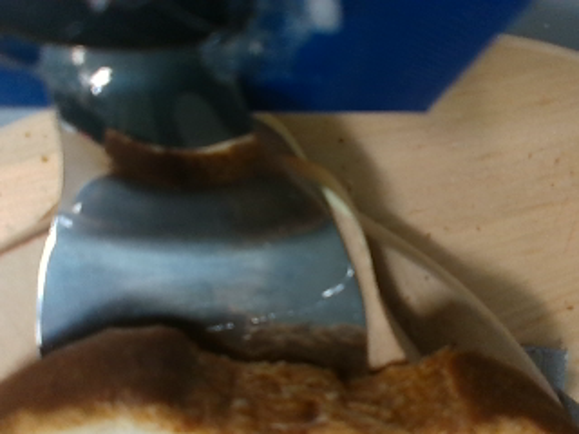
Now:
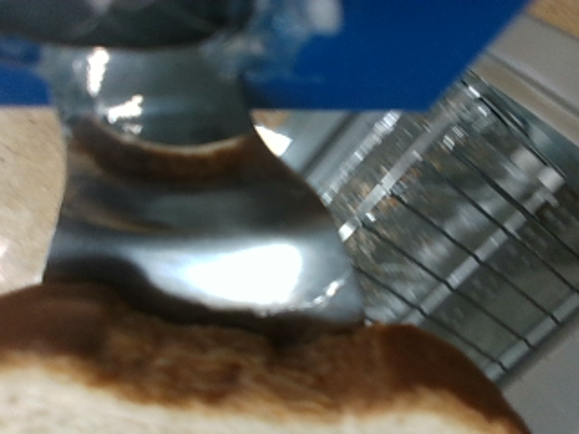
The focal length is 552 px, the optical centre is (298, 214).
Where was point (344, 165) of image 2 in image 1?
out of view
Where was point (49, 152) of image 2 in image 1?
out of view
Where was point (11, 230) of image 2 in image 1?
out of view
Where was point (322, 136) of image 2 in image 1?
out of view
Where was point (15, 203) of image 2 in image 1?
out of view
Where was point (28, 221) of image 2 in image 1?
out of view
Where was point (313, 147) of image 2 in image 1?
out of view
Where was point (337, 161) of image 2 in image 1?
out of view
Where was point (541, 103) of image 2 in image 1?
out of view
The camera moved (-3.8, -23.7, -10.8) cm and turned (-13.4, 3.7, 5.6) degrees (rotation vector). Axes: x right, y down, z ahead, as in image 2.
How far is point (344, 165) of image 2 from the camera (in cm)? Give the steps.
Match in image 1: out of view, so can't triangulate
Depth by eye ≈ 27.2 cm
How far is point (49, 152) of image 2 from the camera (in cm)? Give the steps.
Match in image 1: out of view, so can't triangulate
Depth by eye ≈ 33.5 cm
